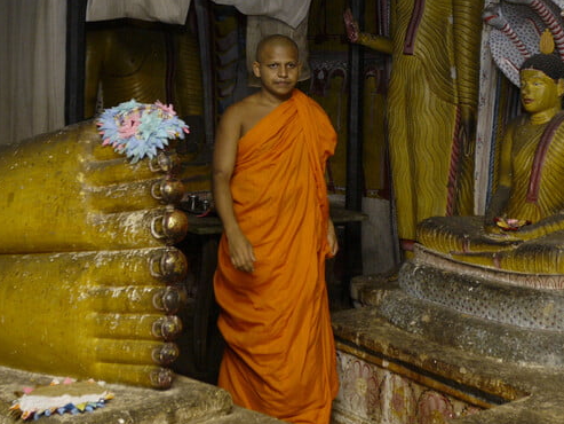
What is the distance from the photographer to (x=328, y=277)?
607 cm

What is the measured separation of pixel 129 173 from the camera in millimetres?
2523

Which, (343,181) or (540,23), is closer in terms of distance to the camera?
(540,23)

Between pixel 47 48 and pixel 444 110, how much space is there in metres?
2.32

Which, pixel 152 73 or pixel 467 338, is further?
pixel 152 73

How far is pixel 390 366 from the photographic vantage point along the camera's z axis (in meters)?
3.63

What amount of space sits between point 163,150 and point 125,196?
0.18 m

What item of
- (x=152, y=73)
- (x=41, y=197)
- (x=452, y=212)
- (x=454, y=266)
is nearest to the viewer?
(x=41, y=197)

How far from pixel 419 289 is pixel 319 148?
2.60ft

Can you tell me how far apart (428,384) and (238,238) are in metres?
0.99

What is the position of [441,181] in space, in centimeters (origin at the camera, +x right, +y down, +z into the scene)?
(92, -18, 480)

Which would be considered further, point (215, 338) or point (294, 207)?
point (215, 338)

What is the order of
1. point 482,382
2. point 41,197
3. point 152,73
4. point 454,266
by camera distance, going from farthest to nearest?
point 152,73 > point 454,266 > point 482,382 > point 41,197

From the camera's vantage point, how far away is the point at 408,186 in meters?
4.90

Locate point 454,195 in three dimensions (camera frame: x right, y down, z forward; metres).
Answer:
(1.00, -0.10, 4.80)

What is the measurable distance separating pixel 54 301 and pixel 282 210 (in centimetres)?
133

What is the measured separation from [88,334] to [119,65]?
12.0 feet

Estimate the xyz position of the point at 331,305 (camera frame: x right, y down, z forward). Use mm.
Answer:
(330, 621, 5622)

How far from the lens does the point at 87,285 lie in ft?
8.22

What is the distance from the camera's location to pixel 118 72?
5.86m

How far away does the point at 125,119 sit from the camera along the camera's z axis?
253 centimetres

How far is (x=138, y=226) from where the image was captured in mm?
2497

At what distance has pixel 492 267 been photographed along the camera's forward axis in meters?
3.54
